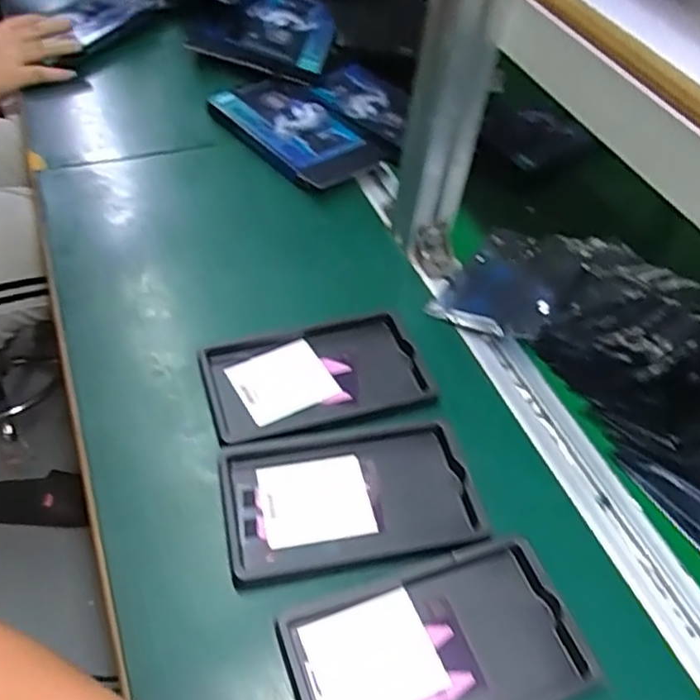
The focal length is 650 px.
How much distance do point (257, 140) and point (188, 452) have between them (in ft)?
1.127

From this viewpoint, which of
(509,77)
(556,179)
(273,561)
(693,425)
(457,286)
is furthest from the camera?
(509,77)

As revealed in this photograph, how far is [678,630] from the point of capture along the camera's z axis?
39.6cm

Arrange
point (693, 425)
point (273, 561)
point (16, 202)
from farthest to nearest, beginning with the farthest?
1. point (16, 202)
2. point (693, 425)
3. point (273, 561)

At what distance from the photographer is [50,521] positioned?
1099 millimetres

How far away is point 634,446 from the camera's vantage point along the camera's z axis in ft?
1.531

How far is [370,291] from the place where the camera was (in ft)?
2.253

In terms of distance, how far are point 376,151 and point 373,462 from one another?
1.124 feet

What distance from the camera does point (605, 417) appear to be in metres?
0.482

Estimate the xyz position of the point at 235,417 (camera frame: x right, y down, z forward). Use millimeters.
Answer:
(-80, 48, 451)

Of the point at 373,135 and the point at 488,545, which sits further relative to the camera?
the point at 373,135

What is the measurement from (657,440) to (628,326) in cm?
9.0

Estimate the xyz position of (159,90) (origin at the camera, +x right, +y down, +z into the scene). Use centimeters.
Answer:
(-21.8, -29.5, 74.7)

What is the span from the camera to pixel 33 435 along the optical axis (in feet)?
3.710

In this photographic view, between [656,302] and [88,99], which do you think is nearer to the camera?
[656,302]

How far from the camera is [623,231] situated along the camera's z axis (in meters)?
0.705

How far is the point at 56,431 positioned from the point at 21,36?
2.209 feet

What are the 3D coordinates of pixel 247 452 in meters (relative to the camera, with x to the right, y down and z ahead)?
(-0.068, 0.068, 0.425)

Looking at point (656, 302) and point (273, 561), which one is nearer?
point (273, 561)

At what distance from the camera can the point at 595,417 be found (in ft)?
1.592

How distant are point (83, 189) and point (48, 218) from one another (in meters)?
0.041

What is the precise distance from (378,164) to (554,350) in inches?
10.37

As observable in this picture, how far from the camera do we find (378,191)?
64.4 centimetres
